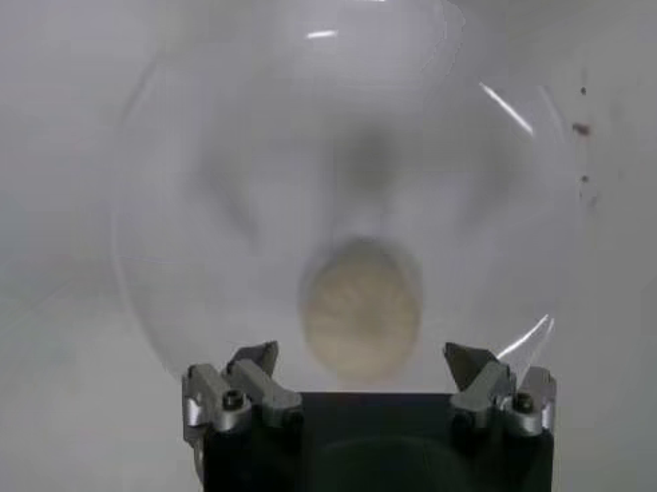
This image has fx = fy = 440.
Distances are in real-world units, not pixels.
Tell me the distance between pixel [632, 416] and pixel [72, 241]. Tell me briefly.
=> Roughly 43.2cm in a straight line.
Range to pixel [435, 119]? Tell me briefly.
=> 31.2cm.
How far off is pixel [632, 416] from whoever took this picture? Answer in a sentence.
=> Pixel [632, 416] sits about 33.0cm away.
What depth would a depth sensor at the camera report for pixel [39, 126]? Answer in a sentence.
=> Pixel [39, 126] sits about 29.7cm away.
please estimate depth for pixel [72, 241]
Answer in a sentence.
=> It's about 29.9cm away.
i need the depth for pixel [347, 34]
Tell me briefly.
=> Close to 29.9cm.
